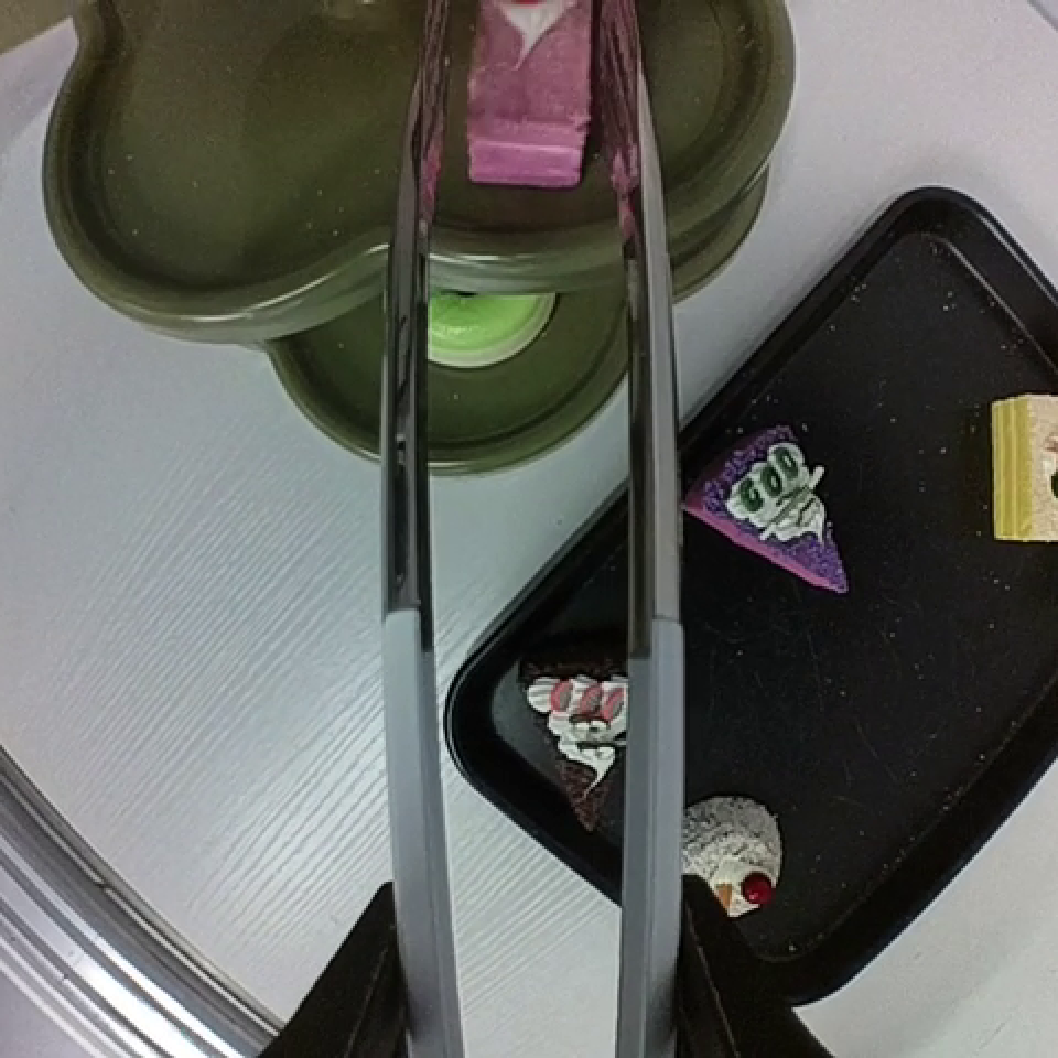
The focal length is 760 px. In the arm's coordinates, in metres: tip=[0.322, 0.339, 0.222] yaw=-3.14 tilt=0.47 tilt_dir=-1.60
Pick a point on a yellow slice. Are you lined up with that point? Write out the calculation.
Yellow slice: at (1034, 463)
Where the gripper would land: (537, 671)
Offset right in the picture ≈ 0.216 m
Offset up in the picture ≈ 0.079 m
Picture right, in the arm's axes = (cos(yaw), sin(yaw)) = (cos(-3.14), sin(-3.14)) = (-1.000, -0.002)
Picture up, in the arm's axes = (-sin(yaw), cos(yaw)) = (0.002, -1.000)
Move = offset right × picture right + offset up × picture up = 0.216 × (-1.000, -0.002) + 0.079 × (0.002, -1.000) = (-0.216, -0.079) m
Goal = tip + move = (0.322, 0.339) + (-0.216, -0.079) = (0.106, 0.260) m
Length of the move = √((-0.216)² + (-0.079)²) = 0.230 m
Lined up (within 0.02 m)? 0.230 ≥ 0.02, so no
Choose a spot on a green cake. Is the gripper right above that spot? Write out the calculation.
Green cake: at (477, 325)
Where the gripper would land: (537, 671)
Offset right in the picture ≈ -0.021 m
Offset up in the picture ≈ 0.132 m
Picture right, in the arm's axes = (cos(yaw), sin(yaw)) = (cos(-3.14), sin(-3.14)) = (-1.000, -0.002)
Picture up, in the arm's axes = (-sin(yaw), cos(yaw)) = (0.002, -1.000)
Move = offset right × picture right + offset up × picture up = -0.021 × (-1.000, -0.002) + 0.132 × (0.002, -1.000) = (0.021, -0.132) m
Goal = tip + move = (0.322, 0.339) + (0.021, -0.132) = (0.343, 0.207) m
Length of the move = √(0.021² + (-0.132)²) = 0.134 m
Lined up (within 0.02 m)? 0.134 ≥ 0.02, so no
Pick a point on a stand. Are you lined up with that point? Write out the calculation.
Stand: at (190, 199)
Where the gripper would land: (537, 671)
Offset right in the picture ≈ -0.095 m
Offset up in the picture ≈ 0.145 m
Picture right, in the arm's axes = (cos(yaw), sin(yaw)) = (cos(-3.14), sin(-3.14)) = (-1.000, -0.002)
Picture up, in the arm's axes = (-sin(yaw), cos(yaw)) = (0.002, -1.000)
Move = offset right × picture right + offset up × picture up = -0.095 × (-1.000, -0.002) + 0.145 × (0.002, -1.000) = (0.095, -0.145) m
Goal = tip + move = (0.322, 0.339) + (0.095, -0.145) = (0.417, 0.194) m
Length of the move = √(0.095² + (-0.145)²) = 0.173 m
Lined up (within 0.02 m)? 0.173 ≥ 0.02, so no
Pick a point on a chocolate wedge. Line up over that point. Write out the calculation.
Chocolate wedge: at (576, 728)
Where the gripper would land: (537, 671)
Offset right in the picture ≈ 0.014 m
Offset up in the picture ≈ -0.022 m
Picture right, in the arm's axes = (cos(yaw), sin(yaw)) = (cos(-3.14), sin(-3.14)) = (-1.000, -0.002)
Picture up, in the arm's axes = (-sin(yaw), cos(yaw)) = (0.002, -1.000)
Move = offset right × picture right + offset up × picture up = 0.014 × (-1.000, -0.002) + (-0.022) × (0.002, -1.000) = (-0.014, 0.022) m
Goal = tip + move = (0.322, 0.339) + (-0.014, 0.022) = (0.308, 0.361) m
Length of the move = √((-0.014)² + 0.022²) = 0.026 m
Lined up before moving (within 0.02 m)? 0.026 ≥ 0.02, so no
